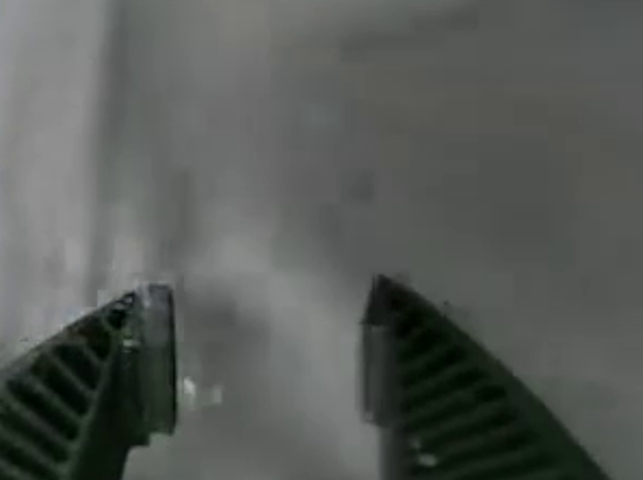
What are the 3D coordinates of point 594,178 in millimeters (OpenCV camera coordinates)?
(37, -9, 140)

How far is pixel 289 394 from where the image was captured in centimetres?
15.4

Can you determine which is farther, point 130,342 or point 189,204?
point 189,204

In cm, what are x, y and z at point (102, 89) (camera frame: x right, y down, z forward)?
(-3.1, -2.2, 13.8)

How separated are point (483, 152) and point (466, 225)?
11mm

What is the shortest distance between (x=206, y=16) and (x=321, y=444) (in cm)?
6.8

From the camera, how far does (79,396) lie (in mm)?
107

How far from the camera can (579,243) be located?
142mm

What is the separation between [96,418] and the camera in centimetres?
10.5

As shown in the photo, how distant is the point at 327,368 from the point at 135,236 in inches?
1.39

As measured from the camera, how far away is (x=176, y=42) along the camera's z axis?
13.6cm

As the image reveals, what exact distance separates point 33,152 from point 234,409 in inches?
2.00

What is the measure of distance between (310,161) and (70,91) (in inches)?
1.42

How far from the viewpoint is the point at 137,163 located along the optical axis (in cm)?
14.4

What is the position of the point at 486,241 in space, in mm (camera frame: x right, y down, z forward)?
(23, 0, 143)

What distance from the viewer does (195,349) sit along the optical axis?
0.152 metres

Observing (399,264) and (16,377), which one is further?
(399,264)

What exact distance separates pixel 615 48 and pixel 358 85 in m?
0.035

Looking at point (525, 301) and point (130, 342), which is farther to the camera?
point (525, 301)

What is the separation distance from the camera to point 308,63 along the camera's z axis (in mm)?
136

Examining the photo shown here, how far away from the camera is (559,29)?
136 mm
